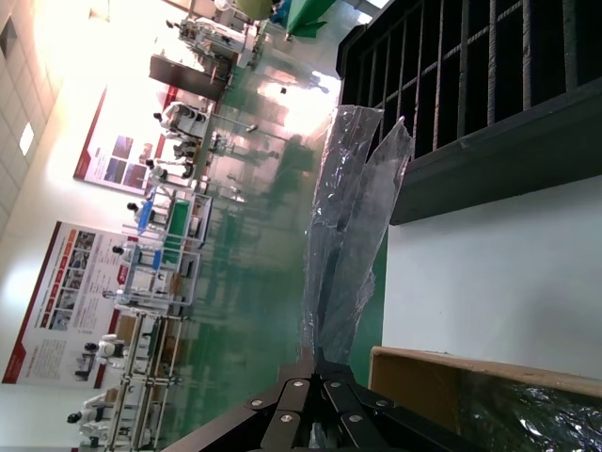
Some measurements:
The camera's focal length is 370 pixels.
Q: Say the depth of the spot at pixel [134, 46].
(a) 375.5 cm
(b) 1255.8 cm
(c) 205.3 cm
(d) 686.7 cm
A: d
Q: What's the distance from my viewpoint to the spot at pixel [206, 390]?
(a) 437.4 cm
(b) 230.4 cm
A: a
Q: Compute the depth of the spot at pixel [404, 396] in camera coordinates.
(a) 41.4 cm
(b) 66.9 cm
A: a
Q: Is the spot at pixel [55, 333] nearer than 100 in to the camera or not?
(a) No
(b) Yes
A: a
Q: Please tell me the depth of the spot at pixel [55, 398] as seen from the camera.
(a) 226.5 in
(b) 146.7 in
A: a
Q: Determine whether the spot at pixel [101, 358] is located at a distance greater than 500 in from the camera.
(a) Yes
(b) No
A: b
